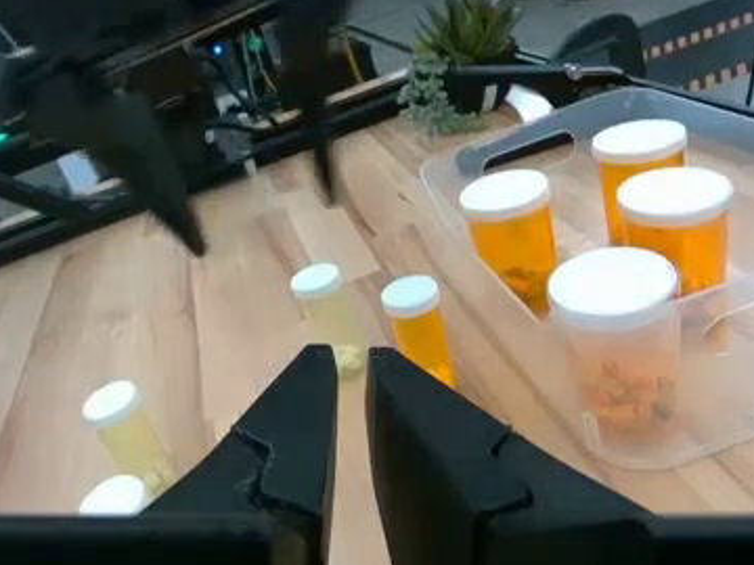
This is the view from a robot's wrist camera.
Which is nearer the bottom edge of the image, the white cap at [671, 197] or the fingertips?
the fingertips
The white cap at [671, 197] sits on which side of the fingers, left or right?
right
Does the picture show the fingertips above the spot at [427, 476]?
yes
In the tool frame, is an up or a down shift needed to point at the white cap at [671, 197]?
down
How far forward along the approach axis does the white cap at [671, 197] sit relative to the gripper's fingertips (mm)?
192
